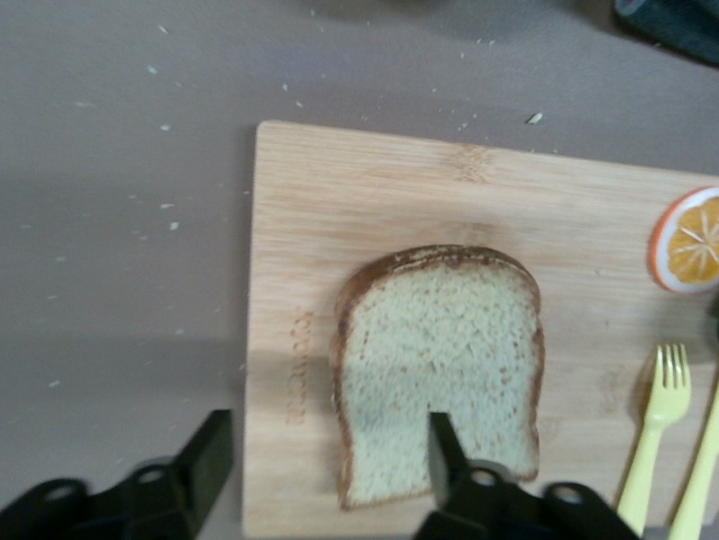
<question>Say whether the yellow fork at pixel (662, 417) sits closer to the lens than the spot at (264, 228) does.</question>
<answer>No</answer>
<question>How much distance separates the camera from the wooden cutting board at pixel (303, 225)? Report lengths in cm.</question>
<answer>20.2 cm</answer>
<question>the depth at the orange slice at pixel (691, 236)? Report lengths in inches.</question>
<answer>8.8 in</answer>
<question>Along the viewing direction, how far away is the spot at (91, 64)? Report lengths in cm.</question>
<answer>18.3 cm</answer>
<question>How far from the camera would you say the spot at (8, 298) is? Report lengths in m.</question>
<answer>0.209 m</answer>
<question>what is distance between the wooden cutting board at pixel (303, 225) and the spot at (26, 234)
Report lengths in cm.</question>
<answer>13.0 cm</answer>
